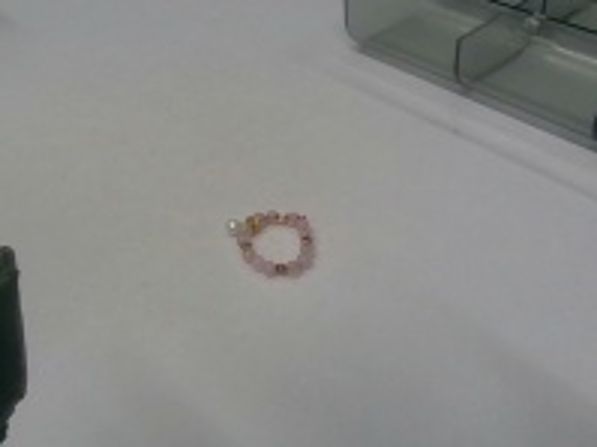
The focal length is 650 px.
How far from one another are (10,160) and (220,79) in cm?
9.7

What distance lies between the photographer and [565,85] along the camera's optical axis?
0.232m

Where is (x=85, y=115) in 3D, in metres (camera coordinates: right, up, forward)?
(-0.092, 0.046, 0.278)

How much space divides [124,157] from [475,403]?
0.160 metres

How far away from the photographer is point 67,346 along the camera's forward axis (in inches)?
7.32

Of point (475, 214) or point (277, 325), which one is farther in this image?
point (475, 214)

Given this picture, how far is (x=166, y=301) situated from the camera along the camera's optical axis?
7.77 inches

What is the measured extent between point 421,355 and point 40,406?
0.340ft

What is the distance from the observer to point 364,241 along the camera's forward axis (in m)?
0.212

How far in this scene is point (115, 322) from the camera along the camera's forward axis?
192mm

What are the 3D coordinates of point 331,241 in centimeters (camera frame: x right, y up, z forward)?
(1.1, -0.6, 21.3)

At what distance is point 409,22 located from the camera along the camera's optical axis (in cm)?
26.9

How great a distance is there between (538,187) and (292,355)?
10.8 centimetres

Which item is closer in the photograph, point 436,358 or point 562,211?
point 436,358

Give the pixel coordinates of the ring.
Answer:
(277, 244)

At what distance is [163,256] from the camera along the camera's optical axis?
0.696 feet

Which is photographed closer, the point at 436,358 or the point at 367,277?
the point at 436,358

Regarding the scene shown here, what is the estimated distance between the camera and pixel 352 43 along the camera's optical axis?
0.312m
